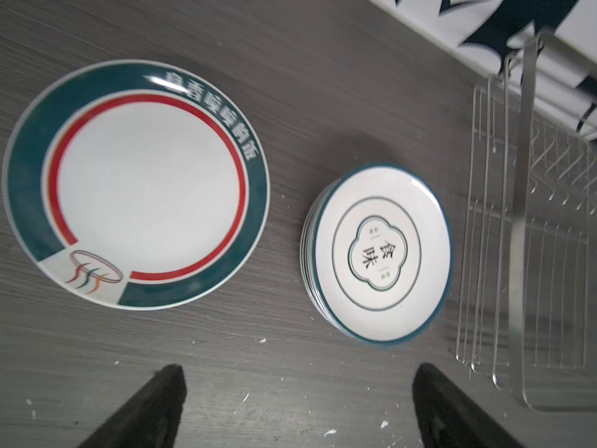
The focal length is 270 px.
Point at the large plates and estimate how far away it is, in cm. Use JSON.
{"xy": [136, 187], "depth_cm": 24.3}
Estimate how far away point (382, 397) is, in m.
0.34
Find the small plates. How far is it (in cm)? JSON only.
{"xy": [378, 257], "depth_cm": 31.4}
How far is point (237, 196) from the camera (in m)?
0.27
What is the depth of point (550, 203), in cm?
47.5
